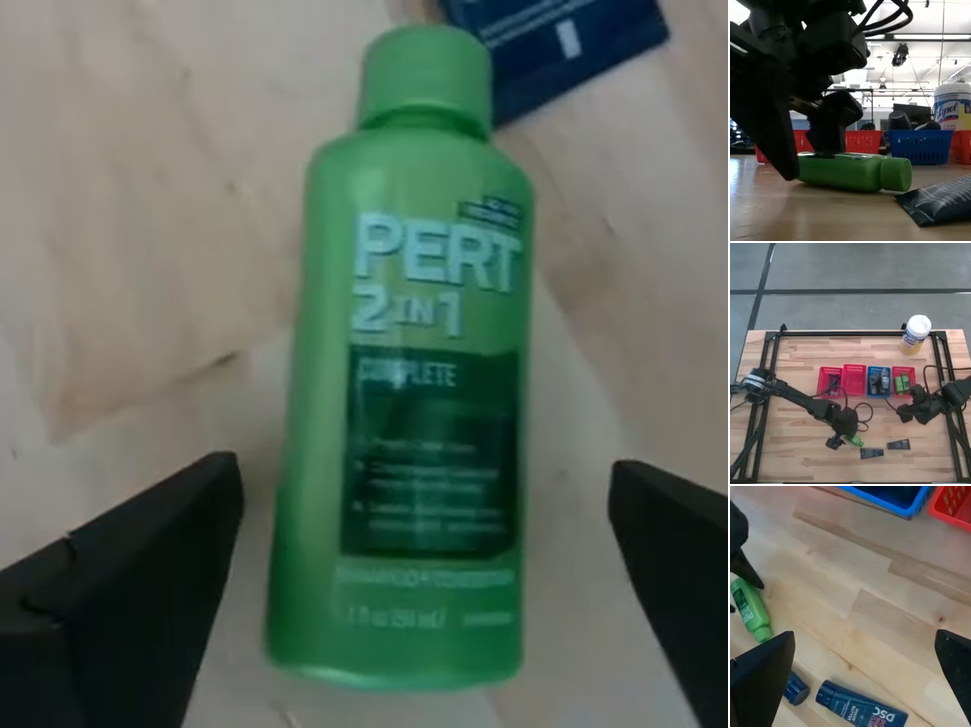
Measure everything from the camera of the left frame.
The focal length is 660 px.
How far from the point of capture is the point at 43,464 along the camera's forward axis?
10.0 cm

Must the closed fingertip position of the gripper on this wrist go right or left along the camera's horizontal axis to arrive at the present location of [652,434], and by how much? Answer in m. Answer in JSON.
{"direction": "right", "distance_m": 0.040}

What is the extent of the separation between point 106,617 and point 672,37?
0.14 m

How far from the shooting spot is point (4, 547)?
0.10 metres

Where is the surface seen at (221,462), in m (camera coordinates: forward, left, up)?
(0.101, 0.022, -0.015)

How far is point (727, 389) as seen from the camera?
118mm

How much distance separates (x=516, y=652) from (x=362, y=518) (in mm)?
28

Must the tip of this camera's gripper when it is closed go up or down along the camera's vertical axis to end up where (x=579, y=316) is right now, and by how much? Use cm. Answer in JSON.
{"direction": "up", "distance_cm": 2.9}

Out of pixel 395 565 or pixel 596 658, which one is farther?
pixel 596 658

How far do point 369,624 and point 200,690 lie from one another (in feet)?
0.12

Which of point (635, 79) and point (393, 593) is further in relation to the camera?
point (635, 79)

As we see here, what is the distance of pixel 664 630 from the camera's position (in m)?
0.09

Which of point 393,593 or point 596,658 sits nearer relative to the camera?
point 393,593

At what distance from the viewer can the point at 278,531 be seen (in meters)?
0.09

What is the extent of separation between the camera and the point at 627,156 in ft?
0.40

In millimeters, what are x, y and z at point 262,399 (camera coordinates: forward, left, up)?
(106, 16, -6)

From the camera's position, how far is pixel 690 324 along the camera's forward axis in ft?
0.39

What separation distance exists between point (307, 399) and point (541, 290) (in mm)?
52

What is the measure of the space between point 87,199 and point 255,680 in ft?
0.27

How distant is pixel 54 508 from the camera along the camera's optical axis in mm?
99

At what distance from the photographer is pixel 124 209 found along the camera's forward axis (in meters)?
0.11

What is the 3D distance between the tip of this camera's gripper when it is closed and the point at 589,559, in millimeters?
31

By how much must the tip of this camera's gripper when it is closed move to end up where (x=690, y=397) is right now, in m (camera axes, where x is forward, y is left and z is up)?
(0.008, -0.048, 0.014)

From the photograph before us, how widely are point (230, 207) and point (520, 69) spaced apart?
5.9 centimetres

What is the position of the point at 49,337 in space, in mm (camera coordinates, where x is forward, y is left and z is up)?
(102, 49, 4)
